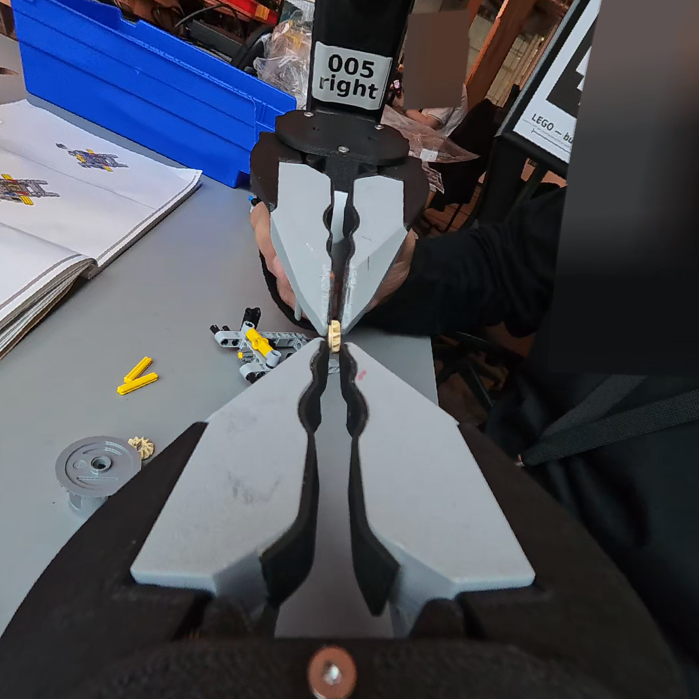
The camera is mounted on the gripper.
Operator: How far off is the blue bin seen at 141,87 from point 428,662? Measure in inches. Format: JSON
Robot: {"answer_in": 23.8}
Operator: Does the blue bin seen at 141,87 appear deeper in the image than the grey wheel hub seen at 98,465? Format: JSON
Robot: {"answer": true}
Operator: Compare point 365,4 with the grey table seen at 173,275: which one is closer to the camera? Format: JSON
Robot: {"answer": "point 365,4"}
Operator: What's the depth to point 551,131? Measure in inches. Format: JSON
Robot: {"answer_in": 32.3}
Operator: Of point 470,559 and point 197,97, which is a longer way from the camera? Format: JSON
Robot: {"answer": "point 197,97"}
